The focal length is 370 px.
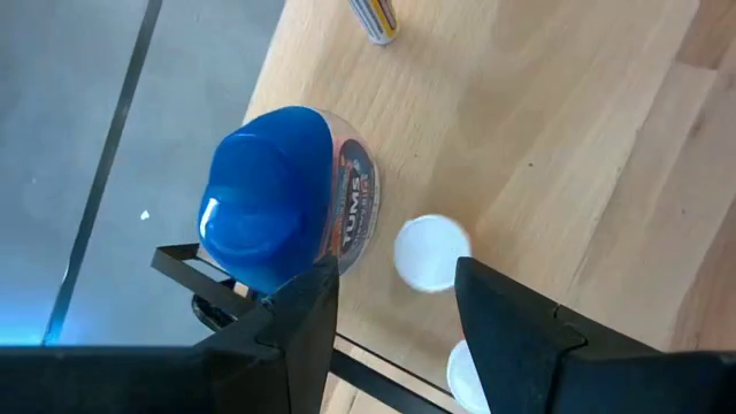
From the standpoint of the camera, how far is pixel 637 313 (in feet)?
0.946

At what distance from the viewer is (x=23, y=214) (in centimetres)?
168.6

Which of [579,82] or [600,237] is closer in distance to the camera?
[579,82]

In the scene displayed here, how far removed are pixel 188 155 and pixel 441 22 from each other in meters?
1.458

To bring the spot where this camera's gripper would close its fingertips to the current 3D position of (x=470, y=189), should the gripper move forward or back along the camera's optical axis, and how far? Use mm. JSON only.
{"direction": "forward", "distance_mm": 71}

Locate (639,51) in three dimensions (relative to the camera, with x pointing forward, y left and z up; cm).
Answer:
(16.0, -11.7, 6.9)

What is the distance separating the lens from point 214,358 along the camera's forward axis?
0.036 metres

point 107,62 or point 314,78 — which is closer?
point 314,78

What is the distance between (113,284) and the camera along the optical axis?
1.543 m

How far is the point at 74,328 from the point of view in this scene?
1.605 m

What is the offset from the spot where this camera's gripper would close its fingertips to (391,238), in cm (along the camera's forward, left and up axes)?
(8.3, -0.1, 0.5)

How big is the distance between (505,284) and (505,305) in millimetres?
11

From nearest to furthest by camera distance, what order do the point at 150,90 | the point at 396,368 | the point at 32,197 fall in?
1. the point at 396,368
2. the point at 150,90
3. the point at 32,197

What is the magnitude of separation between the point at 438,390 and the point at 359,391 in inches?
7.32

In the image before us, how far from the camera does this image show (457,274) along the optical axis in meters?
0.105

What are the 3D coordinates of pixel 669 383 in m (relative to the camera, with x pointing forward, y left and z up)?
(0.040, -0.032, -0.019)

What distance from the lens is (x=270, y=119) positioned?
0.123 meters

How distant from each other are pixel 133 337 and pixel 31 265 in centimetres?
65.0

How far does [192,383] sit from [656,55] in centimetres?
20.4

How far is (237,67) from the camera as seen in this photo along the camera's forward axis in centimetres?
136.7

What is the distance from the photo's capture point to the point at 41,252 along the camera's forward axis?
1.656 metres

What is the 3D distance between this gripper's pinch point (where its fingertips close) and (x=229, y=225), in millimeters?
55

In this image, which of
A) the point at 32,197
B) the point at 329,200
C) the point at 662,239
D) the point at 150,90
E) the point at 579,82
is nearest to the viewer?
the point at 329,200

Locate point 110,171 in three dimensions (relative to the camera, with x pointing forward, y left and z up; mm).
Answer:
(1542, 1084, 161)

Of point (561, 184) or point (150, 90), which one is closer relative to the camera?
point (561, 184)

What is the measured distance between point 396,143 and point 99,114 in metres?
1.828

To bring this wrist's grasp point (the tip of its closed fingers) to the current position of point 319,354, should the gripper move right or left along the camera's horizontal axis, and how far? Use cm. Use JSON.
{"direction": "left", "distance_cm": 2.1}
